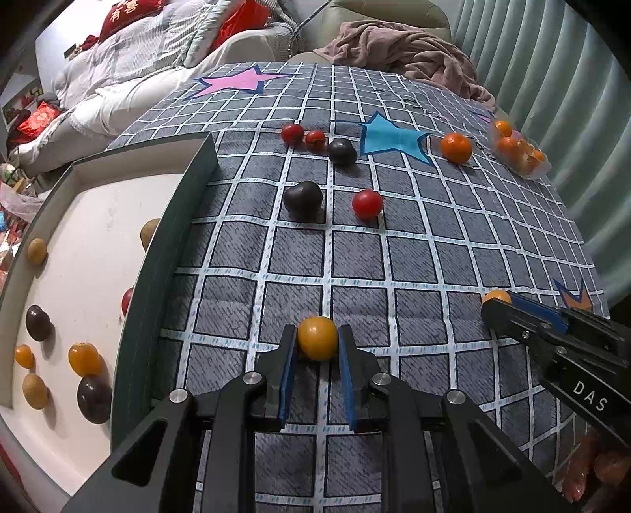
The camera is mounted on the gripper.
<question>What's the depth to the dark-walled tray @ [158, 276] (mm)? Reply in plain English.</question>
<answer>It's roughly 119mm from the lens.</answer>
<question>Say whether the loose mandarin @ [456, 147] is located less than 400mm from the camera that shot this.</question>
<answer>Yes.</answer>
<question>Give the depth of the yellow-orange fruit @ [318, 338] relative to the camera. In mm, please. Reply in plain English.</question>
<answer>Around 109mm.</answer>
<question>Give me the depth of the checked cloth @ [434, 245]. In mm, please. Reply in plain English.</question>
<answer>Somewhere near 168mm.</answer>
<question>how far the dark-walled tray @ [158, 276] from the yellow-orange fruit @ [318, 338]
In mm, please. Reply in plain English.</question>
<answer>Around 97mm, point to point.</answer>
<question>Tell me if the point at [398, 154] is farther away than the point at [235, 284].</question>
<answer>Yes.</answer>
